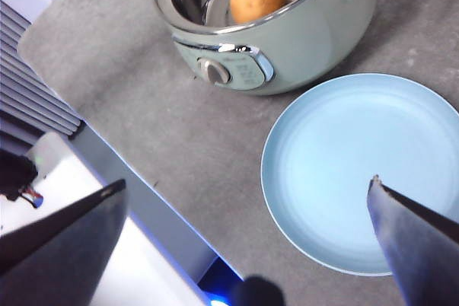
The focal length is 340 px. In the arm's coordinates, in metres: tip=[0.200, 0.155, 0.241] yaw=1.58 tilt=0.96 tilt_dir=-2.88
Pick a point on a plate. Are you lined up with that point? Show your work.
Plate: at (357, 160)
Going straight down, the gripper lands at: (328, 272)
Gap right in the picture ≈ 0.042 m
Gap up in the picture ≈ 0.103 m
Picture right, in the arm's axes = (cos(yaw), sin(yaw)) = (cos(1.58), sin(1.58)) = (-0.009, 1.000)
Picture up, in the arm's axes = (-sin(yaw), cos(yaw)) = (-1.000, -0.009)
Move = gap right × picture right + gap up × picture up = 0.042 × (-0.009, 1.000) + 0.103 × (-1.000, -0.009) = (-0.103, 0.041) m
New position = tip + move = (0.200, 0.155) + (-0.103, 0.041) = (0.097, 0.196) m
Length of the move = √((-0.103)² + 0.041²) = 0.111 m
Lined up (within 0.02 m)? 0.111 ≥ 0.02, so no
